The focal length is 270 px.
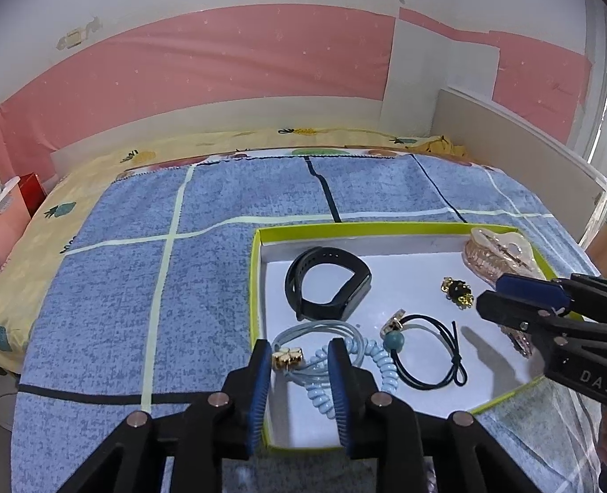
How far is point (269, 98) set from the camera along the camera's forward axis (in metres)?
1.099

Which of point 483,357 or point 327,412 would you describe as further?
point 483,357

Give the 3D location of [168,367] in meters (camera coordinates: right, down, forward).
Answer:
(-0.083, 0.072, 0.141)

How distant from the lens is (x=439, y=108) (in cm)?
116.2

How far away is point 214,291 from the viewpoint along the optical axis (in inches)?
7.42

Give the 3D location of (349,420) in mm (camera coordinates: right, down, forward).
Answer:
(14, 51, 68)

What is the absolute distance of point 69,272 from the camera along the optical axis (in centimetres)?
19.3

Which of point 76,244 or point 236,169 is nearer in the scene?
point 76,244

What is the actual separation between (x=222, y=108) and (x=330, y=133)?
51.4cm

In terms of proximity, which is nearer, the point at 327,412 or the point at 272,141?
the point at 327,412

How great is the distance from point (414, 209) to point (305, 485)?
0.284m

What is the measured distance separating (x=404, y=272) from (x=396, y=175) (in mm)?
174

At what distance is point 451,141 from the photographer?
44.82 inches

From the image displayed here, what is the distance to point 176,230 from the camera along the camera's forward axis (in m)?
0.243

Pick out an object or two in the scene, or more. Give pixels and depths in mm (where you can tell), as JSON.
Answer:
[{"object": "blue checked blanket", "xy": [133, 291], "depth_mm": 184}, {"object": "beige board", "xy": [515, 158], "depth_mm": 783}, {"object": "black-and-gold earring", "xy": [458, 291], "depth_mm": 188}, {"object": "black wristband", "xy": [327, 289], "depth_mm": 197}, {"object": "light-blue coil hair tie", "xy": [324, 371]}, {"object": "teal bead", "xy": [393, 341], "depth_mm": 154}]

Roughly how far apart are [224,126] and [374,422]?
51.00 inches

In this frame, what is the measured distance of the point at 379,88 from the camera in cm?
112.5

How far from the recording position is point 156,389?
12.9 cm
